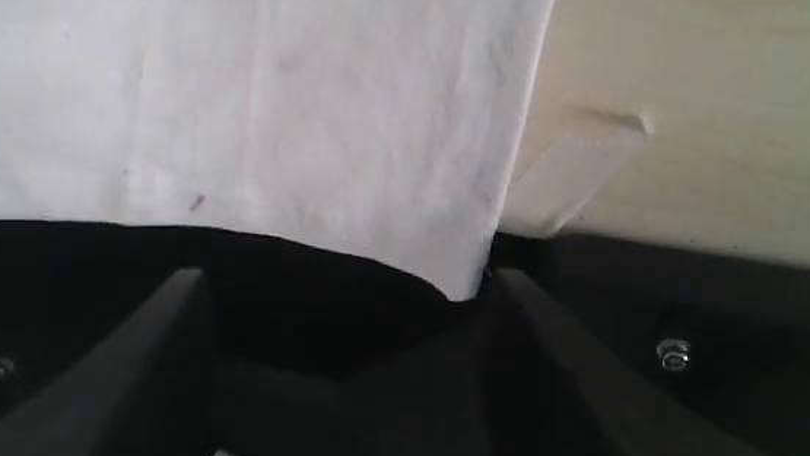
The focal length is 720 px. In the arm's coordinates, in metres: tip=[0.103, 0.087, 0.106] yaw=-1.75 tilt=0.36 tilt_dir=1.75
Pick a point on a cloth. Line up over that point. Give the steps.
Cloth: pixel (250, 21)
Spot straight below the gripper: (466, 80)
Gap right in the image ≈ -0.069 m
Gap up in the image ≈ 0.010 m
Image right, in the arm's axes = (cos(yaw), sin(yaw)) = (cos(-1.75), sin(-1.75)) = (-0.178, -0.984)
Image up, in the arm's axes = (-sin(yaw), cos(yaw)) = (0.984, -0.178)
Move = gap right * image right + gap up * image up = -0.069 * (-0.178, -0.984) + 0.010 * (0.984, -0.178) = (0.022, 0.066) m
New position = tip + move = (0.103, 0.087) + (0.022, 0.066) = (0.125, 0.153) m
Distance to move = sqrt(0.022^2 + 0.066^2) = 0.070 m
Lined up before moving (within 0.02 m)? 0.070 >= 0.02, so no
